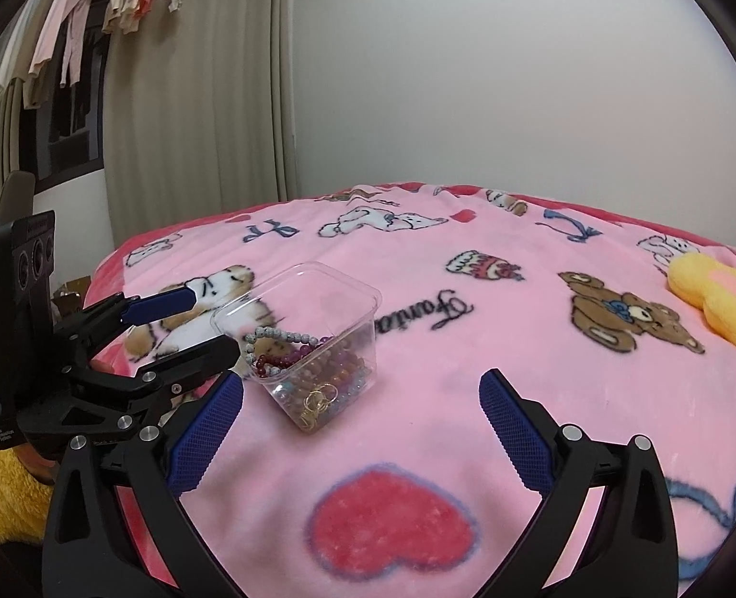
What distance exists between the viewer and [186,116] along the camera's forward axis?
1311 millimetres

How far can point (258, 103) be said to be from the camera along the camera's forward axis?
1.61 meters

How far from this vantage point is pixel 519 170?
1.05 m

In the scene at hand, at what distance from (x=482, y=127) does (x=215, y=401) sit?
4.562ft

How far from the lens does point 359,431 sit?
0.586 feet

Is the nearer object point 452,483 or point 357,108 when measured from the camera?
point 452,483

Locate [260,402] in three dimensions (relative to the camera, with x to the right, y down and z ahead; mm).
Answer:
(-81, 79, 203)

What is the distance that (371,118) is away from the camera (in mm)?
1470

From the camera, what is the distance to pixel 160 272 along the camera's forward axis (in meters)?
0.42

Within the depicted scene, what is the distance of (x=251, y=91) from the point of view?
154.0cm

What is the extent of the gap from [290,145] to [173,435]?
2.29 meters

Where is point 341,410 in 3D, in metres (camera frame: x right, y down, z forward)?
(-0.018, 0.078, 0.196)

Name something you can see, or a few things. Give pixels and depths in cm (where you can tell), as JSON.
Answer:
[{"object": "yellow sleeve", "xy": [4, 486]}, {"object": "blanket", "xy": [459, 419], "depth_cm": 18.0}]

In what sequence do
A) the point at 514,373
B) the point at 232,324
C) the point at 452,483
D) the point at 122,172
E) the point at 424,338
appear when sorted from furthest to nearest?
the point at 122,172, the point at 232,324, the point at 424,338, the point at 514,373, the point at 452,483

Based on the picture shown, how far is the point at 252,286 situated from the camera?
0.36 metres

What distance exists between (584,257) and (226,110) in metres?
2.06

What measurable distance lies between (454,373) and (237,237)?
1.730 ft

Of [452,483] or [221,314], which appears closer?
[452,483]
